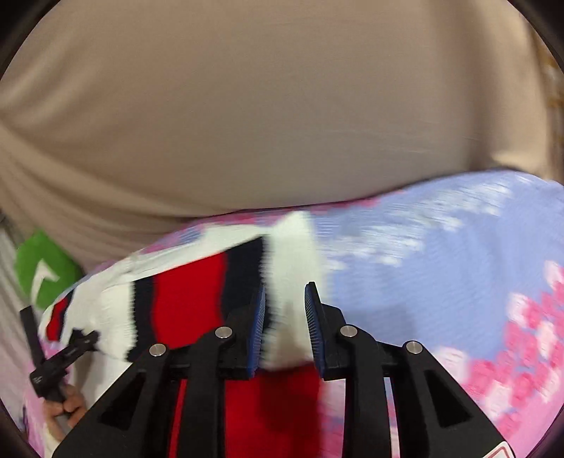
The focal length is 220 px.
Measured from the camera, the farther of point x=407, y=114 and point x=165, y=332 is point x=165, y=332.
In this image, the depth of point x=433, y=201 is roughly 22 cm.
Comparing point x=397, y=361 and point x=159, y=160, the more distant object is point x=159, y=160.
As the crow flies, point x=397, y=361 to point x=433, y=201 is 23 cm.
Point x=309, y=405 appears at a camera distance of 15 cm.
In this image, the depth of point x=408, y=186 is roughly 25 cm.
